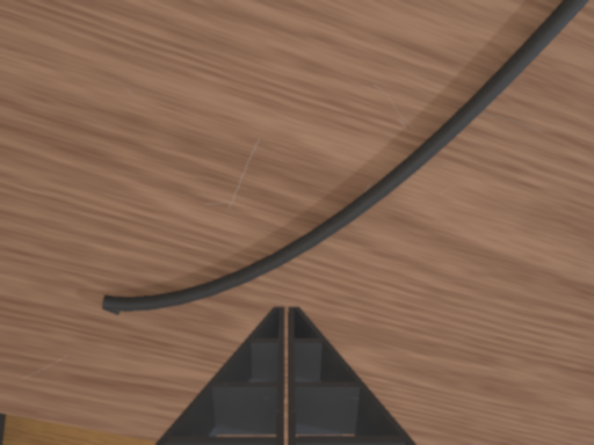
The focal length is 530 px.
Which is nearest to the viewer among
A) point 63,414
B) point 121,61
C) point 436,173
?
point 121,61

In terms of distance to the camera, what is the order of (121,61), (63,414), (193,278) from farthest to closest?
(63,414), (193,278), (121,61)

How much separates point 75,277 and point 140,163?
0.217 feet

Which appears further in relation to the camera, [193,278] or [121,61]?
[193,278]

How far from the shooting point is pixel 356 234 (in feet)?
0.759

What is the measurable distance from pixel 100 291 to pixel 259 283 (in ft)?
0.237

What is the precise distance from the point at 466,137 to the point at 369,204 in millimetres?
46

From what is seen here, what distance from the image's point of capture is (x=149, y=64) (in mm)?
191

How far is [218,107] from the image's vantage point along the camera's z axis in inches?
7.86

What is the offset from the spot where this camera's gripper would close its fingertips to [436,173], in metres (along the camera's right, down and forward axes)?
(0.060, -0.048, 0.069)

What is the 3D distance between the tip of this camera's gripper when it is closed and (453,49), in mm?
117

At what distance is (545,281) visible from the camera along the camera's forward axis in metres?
0.248

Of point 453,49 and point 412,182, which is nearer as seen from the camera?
point 453,49

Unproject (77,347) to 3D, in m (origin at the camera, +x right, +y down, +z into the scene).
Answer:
(-0.107, 0.061, 0.259)

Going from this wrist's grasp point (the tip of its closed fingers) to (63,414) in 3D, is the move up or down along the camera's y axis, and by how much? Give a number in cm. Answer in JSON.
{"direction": "down", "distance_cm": 7.4}

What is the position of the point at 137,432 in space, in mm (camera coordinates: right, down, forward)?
(-88, 116, 293)

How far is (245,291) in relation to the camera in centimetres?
24.5

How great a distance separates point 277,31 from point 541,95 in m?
0.102

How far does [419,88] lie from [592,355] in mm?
177

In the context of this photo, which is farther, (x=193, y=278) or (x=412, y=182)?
(x=193, y=278)

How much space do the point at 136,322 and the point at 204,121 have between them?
10.8cm

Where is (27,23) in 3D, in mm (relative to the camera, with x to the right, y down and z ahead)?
(-92, -68, 182)

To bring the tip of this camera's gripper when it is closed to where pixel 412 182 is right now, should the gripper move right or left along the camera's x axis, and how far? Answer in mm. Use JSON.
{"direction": "right", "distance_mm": 51}

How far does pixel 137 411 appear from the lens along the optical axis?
28.4cm

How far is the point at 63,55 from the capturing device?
0.188 m

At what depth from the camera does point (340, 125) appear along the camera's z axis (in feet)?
0.673

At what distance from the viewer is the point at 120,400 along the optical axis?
0.279 meters
